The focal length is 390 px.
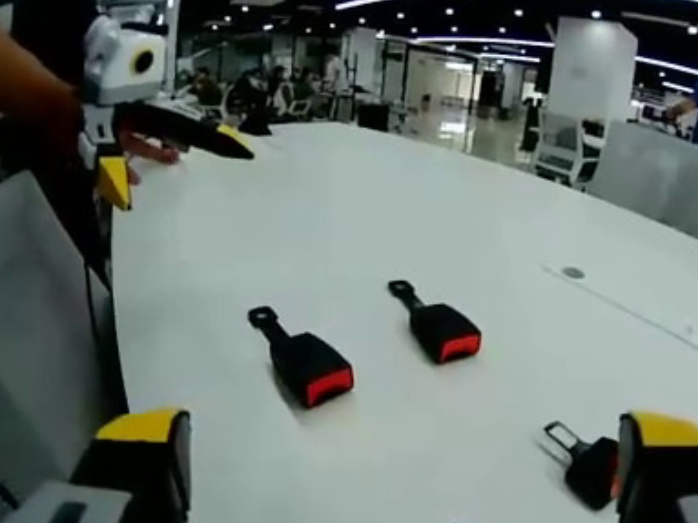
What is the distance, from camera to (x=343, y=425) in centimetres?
28.8

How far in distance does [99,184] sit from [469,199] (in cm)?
75.4

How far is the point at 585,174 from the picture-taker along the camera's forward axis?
2.473 m

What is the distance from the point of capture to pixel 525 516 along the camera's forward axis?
204 mm

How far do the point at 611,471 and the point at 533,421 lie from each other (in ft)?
0.308

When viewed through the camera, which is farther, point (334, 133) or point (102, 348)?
point (334, 133)

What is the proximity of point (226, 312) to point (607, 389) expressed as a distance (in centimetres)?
41.5

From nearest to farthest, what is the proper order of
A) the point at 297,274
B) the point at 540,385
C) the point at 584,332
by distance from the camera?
the point at 540,385, the point at 584,332, the point at 297,274

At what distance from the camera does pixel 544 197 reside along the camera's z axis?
921 mm

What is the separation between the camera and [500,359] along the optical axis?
0.361 meters

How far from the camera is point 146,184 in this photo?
84.1 cm

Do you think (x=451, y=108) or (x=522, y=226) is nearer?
(x=522, y=226)

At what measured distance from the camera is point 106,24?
0.250 meters

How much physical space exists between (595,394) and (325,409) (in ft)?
0.849

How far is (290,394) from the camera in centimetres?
31.5

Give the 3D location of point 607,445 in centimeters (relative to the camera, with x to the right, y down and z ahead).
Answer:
(18.8, 14.1, 21.6)

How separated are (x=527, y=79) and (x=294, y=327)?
20.434 feet

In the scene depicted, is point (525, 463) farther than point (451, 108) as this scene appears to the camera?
No

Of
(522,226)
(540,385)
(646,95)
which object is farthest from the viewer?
(646,95)

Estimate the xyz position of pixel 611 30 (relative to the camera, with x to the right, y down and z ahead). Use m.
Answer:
(3.359, -3.052, 3.497)

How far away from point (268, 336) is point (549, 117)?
3111 millimetres

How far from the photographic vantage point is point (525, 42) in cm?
492.9

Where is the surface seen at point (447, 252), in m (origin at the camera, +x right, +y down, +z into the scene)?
(0.152, -0.014, 0.585)
